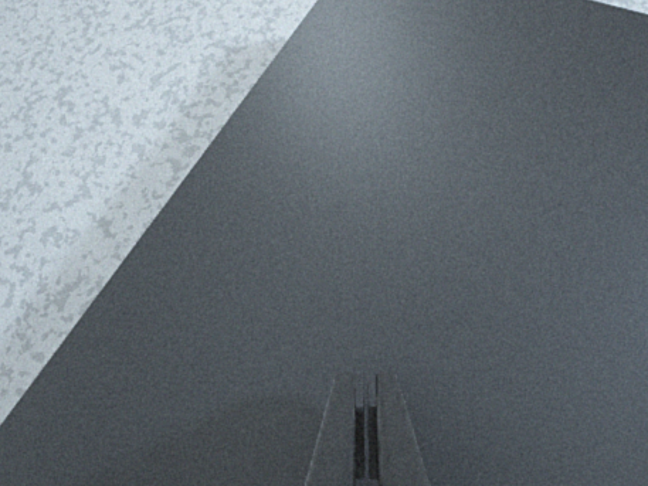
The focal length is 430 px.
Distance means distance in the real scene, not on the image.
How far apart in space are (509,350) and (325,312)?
0.164 feet

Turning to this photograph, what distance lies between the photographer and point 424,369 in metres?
0.111

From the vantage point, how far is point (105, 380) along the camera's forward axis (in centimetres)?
12.9

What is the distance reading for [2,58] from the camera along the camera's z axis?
26.8cm

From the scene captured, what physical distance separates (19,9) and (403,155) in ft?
0.937

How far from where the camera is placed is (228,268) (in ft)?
0.439

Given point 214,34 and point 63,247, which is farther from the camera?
point 214,34

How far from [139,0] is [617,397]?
0.986 feet

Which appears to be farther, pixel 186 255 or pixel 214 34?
pixel 214 34

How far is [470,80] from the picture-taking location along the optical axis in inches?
5.50

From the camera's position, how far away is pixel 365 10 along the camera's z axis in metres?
0.160

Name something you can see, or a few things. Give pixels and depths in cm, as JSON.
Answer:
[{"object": "box", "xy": [457, 257], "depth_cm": 12.0}]

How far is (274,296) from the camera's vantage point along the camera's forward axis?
127 millimetres

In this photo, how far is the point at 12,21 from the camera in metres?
0.279

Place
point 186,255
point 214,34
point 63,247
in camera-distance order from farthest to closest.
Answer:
point 214,34 → point 63,247 → point 186,255

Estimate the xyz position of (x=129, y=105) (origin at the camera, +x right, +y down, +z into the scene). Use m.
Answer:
(-0.101, -0.072, 0.233)

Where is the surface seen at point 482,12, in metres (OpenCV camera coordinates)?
(0.056, -0.081, 0.149)

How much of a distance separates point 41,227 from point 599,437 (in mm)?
237
